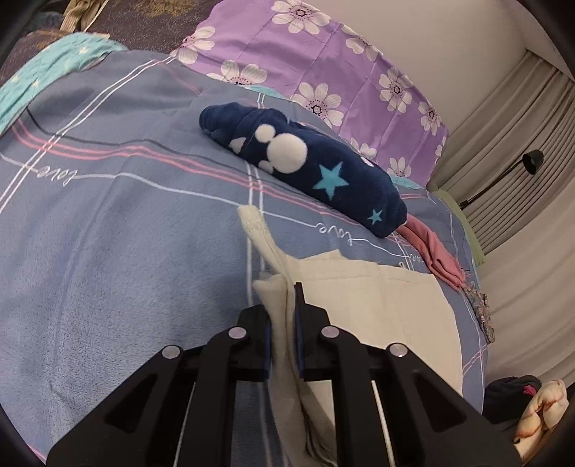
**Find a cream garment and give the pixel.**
(377, 316)

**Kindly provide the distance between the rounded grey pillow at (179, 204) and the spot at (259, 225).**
not visible

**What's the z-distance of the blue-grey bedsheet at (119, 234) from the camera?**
about 14.4 cm

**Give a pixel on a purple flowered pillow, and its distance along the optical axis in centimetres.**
(323, 61), 70.1 cm

